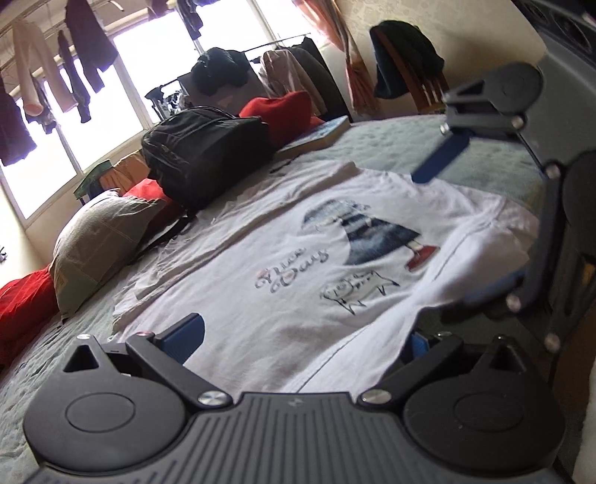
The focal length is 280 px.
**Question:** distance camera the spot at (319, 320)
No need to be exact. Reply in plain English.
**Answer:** Looks like 20 cm.

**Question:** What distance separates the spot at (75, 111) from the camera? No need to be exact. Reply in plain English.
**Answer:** Roughly 167 cm.

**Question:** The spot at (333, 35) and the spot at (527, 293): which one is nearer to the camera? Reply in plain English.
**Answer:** The spot at (527, 293) sits closer.

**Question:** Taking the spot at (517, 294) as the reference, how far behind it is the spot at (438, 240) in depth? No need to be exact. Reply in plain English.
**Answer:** Depth difference is 13 cm.

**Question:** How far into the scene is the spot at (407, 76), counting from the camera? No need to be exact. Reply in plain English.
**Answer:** 103 cm from the camera.

